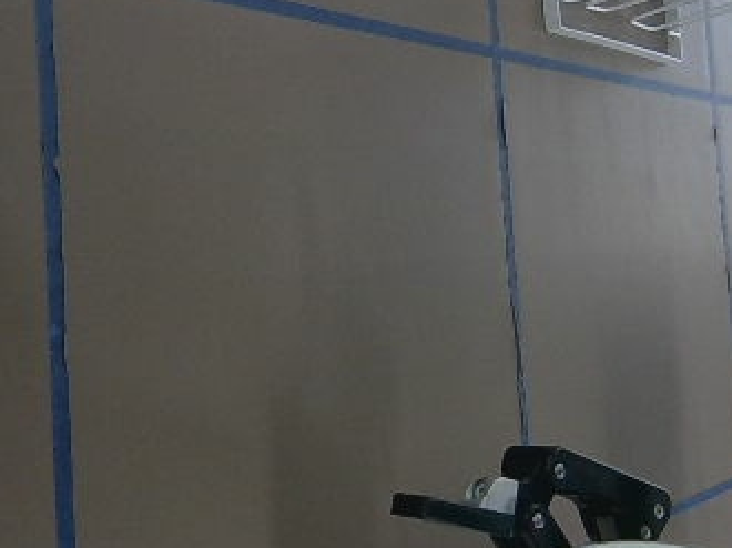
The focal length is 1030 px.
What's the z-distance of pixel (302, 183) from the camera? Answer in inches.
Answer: 24.7
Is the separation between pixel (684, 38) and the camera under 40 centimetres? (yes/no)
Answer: No.
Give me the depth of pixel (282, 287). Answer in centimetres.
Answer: 61.0
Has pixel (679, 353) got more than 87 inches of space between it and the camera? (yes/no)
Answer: No.
